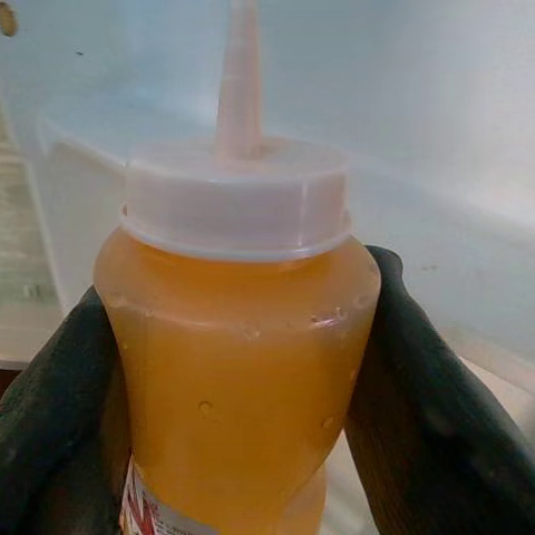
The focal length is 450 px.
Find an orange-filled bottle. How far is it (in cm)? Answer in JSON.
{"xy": [237, 287], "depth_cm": 6.1}
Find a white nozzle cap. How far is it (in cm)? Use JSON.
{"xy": [237, 197], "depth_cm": 5.6}
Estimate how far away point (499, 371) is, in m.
0.115
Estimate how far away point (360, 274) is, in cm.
6.7
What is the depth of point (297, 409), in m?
0.066
